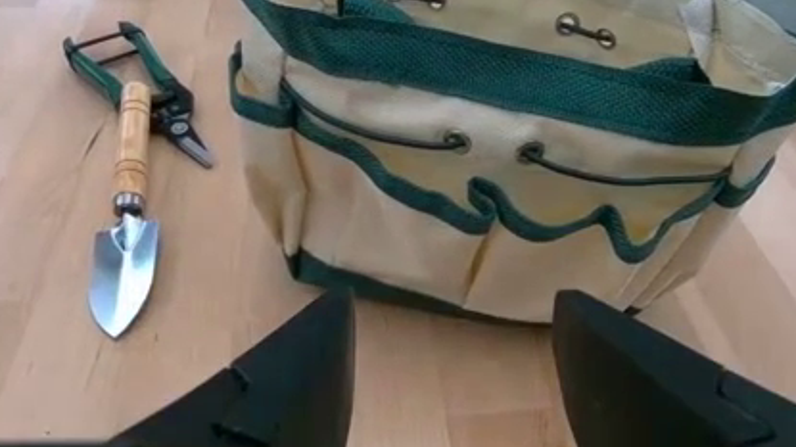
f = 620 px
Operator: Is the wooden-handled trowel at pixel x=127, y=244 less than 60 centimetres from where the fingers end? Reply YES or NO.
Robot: YES
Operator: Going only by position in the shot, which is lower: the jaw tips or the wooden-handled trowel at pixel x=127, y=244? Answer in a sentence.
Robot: The jaw tips are lower in the shot.
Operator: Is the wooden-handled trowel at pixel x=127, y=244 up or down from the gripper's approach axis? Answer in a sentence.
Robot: To aim directly at the wooden-handled trowel at pixel x=127, y=244, the end effector must shift, in its own frame, down.
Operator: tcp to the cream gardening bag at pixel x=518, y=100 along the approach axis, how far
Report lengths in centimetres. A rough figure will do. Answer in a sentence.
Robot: In the gripper's forward direction, the gap from the tips to the cream gardening bag at pixel x=518, y=100 measures 10 centimetres.
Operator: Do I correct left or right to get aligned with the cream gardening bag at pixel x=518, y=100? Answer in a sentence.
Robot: With the gripper as reference, the cream gardening bag at pixel x=518, y=100 sits to the right.
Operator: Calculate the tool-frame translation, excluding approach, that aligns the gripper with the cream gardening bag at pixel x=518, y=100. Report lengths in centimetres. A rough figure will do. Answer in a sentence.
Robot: To line the gripper up with the cream gardening bag at pixel x=518, y=100 in its own frame, it should move 2 centimetres to the right and 2 centimetres up.
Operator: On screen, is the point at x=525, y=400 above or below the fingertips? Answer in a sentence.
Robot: The point at x=525, y=400 appears below the fingertips in the picture.
